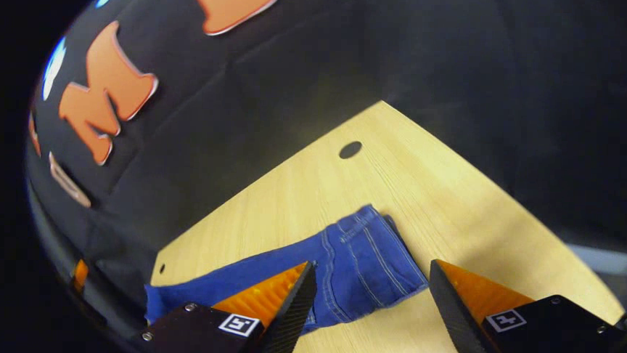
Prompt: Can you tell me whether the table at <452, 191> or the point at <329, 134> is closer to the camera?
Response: The table at <452, 191>, I think.

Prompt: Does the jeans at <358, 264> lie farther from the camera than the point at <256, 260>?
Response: No.

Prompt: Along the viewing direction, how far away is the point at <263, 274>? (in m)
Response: I'd say 0.302 metres.

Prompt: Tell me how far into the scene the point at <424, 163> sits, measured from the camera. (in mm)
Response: Maybe 266 millimetres.

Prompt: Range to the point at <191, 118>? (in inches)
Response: Its depth is about 16.8 inches.

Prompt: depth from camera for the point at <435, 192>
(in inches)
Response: About 8.9 inches from the camera.

